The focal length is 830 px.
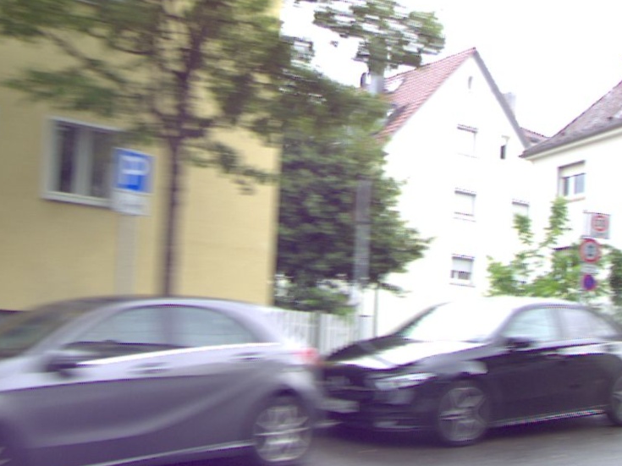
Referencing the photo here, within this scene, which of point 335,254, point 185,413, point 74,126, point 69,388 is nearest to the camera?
point 69,388

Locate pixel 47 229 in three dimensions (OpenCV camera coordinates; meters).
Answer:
(-3.68, -0.05, 11.31)

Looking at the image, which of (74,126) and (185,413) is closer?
(185,413)

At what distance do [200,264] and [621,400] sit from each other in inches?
241

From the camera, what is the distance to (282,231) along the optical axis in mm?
15147

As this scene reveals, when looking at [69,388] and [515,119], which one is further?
[515,119]

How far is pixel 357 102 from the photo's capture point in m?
10.7

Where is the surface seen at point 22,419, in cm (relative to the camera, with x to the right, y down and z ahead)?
(-194, 120, 539)

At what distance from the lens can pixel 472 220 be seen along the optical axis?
128 feet

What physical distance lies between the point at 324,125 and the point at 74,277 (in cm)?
404

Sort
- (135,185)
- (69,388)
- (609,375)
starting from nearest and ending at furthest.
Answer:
(69,388)
(135,185)
(609,375)

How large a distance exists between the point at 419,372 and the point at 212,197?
19.3 ft

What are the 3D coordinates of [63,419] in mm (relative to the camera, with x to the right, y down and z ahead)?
(-1704, 1235, 5537)

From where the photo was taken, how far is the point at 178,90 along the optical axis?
31.4 ft

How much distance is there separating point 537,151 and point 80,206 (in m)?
23.3

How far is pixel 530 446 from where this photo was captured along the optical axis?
7.95m

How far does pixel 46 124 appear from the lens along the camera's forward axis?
454 inches

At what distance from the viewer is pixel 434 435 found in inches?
326

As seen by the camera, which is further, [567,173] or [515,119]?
[515,119]

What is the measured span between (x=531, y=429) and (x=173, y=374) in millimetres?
4468

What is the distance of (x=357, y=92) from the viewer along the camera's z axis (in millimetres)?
10728

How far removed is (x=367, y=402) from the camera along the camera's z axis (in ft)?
26.8

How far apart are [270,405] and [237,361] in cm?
51
